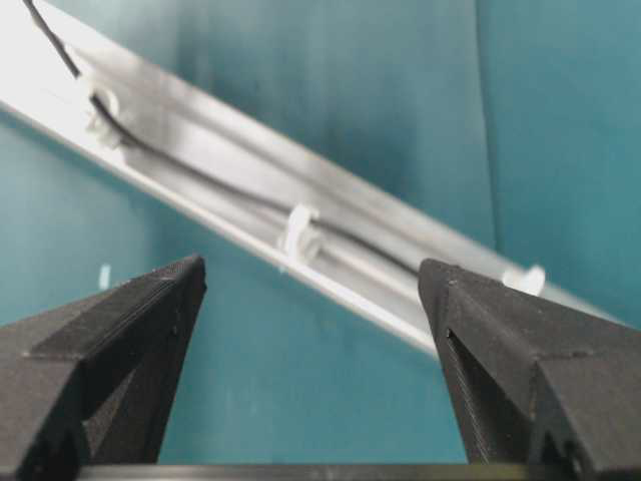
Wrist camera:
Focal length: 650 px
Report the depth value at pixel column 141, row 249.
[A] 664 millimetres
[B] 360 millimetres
B
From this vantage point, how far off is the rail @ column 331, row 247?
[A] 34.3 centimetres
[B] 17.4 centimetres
A
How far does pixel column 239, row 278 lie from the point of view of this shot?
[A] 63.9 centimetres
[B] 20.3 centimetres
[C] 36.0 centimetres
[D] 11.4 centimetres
C
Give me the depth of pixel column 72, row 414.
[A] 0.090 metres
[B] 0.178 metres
A
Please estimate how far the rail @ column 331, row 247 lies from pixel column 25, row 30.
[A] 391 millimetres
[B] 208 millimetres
B
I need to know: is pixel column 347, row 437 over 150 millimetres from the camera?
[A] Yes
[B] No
A
